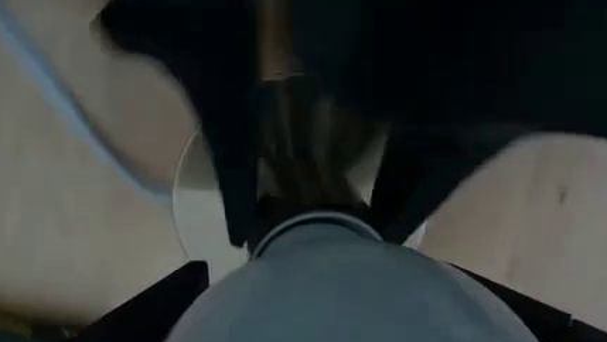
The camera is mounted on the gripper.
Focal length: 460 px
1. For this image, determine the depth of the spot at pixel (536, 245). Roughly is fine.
Approximately 20 cm.
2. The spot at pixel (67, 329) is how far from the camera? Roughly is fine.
Approximately 18 cm.
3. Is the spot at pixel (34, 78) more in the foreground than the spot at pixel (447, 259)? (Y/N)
Y.
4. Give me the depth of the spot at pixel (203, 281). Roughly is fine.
Approximately 10 cm.
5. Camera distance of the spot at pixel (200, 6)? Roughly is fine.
Approximately 8 cm.
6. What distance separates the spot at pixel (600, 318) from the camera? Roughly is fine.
Approximately 21 cm.
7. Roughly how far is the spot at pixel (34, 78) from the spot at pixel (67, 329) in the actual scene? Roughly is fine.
Approximately 10 cm.
